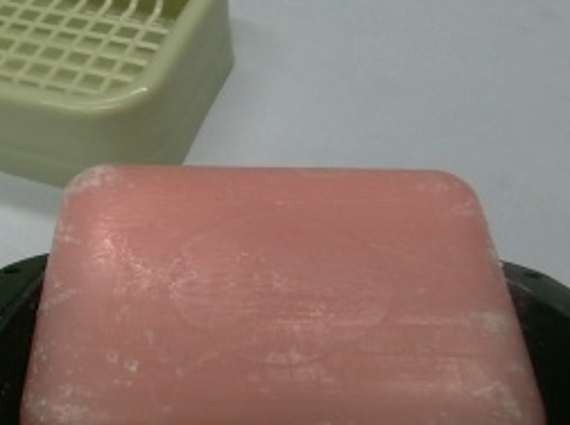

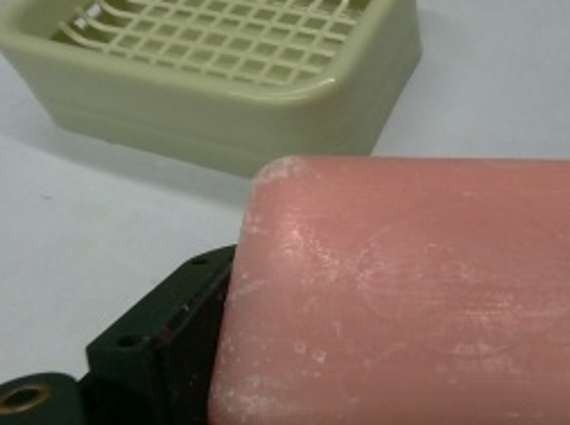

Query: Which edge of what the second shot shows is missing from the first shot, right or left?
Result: Left.
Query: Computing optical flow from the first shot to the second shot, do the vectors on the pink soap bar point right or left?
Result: Right.
